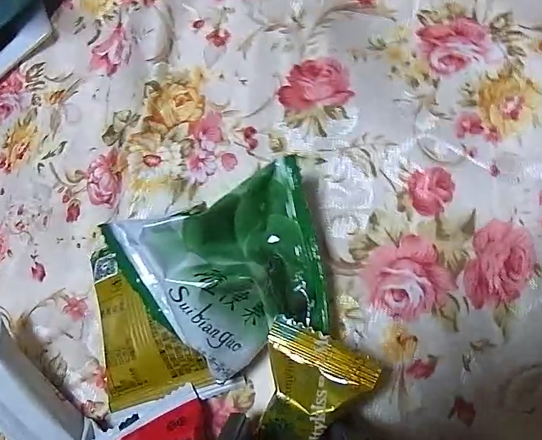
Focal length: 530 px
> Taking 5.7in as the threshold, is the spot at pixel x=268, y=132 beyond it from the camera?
yes
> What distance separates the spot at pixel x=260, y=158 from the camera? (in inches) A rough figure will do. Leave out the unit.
8
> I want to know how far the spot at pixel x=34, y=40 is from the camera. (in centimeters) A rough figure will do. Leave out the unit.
25
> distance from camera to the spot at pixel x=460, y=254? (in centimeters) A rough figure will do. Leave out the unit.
16
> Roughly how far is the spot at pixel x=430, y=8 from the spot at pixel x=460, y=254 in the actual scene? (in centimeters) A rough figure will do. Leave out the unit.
10
